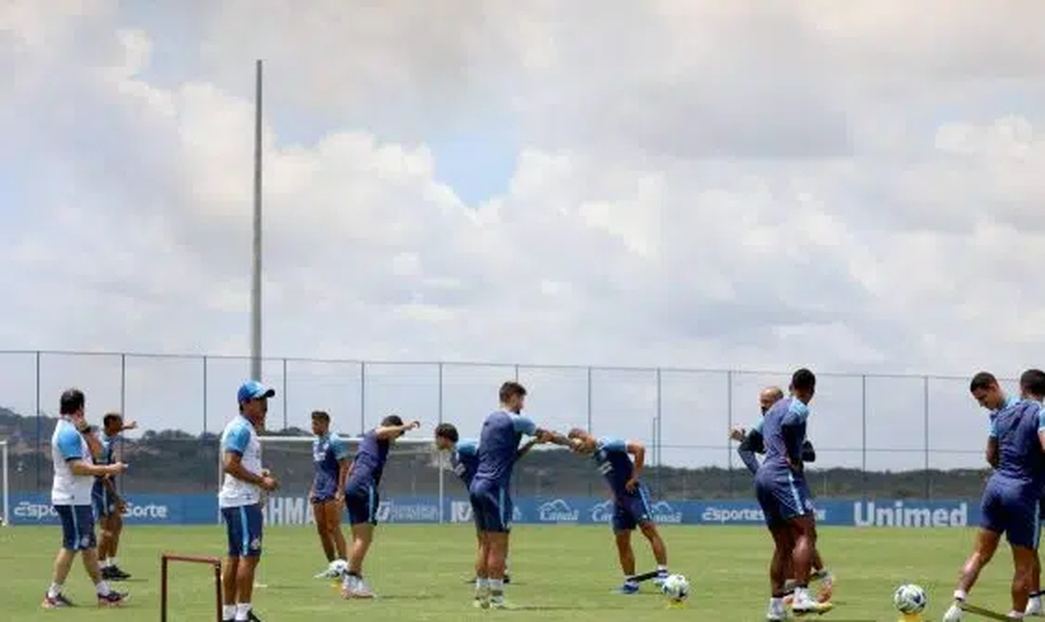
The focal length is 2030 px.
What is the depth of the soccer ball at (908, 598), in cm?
1942.2
